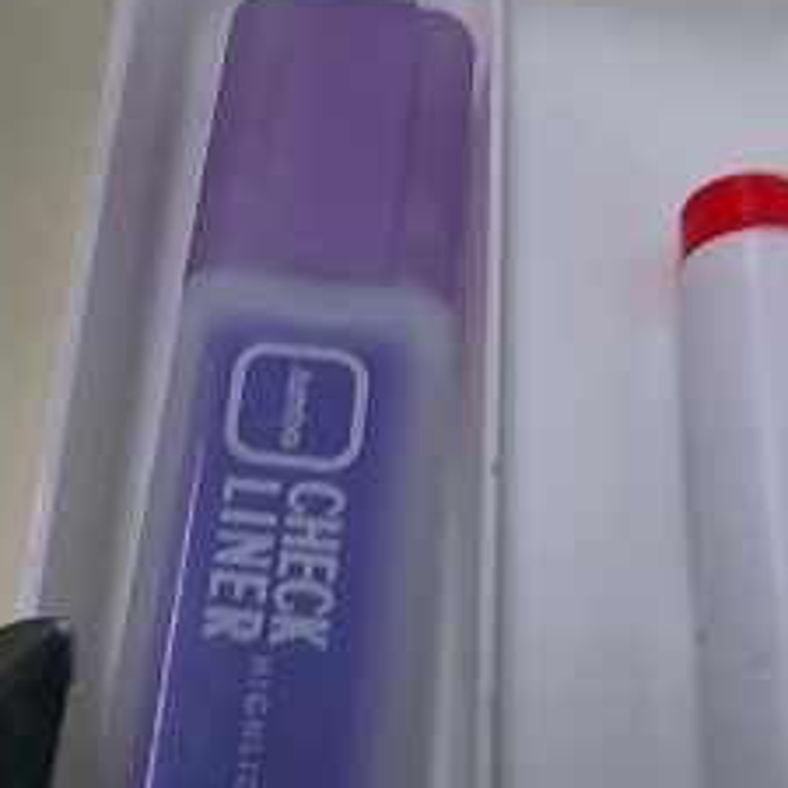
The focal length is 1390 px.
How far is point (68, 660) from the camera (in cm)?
10.5
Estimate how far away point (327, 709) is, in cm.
10.5
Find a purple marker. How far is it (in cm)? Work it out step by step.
Pixel: (267, 740)
Opposite edges: (131, 599), (433, 638)
Size in pixels = √((433 - 131)² + (638 - 599)²) = 305 px
True size ≈ 2.5 cm
Depth = focal length · true size / size in pixels = 1390 · 2.5 / 305 = 11.4 cm
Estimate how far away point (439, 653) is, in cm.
12.0
